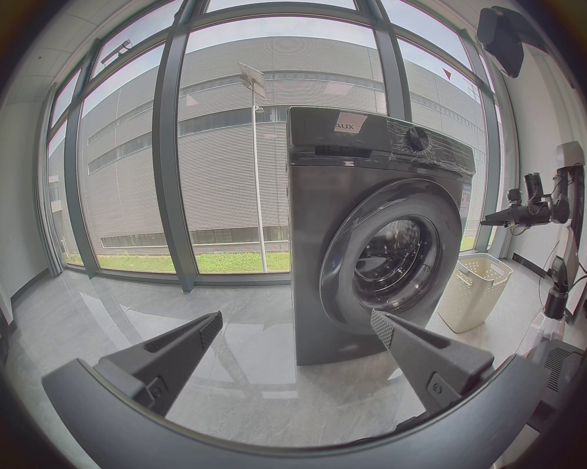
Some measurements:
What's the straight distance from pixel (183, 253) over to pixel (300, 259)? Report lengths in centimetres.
Somewhere around 95.0 centimetres.

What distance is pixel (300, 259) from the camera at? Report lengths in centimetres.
Pixel (300, 259) sits about 35.8 centimetres away.

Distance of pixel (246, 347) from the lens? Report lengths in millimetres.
The depth is 615 millimetres.

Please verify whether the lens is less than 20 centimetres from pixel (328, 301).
No.

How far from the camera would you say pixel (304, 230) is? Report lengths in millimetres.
Close to 336 millimetres.

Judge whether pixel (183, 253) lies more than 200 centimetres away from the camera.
No.

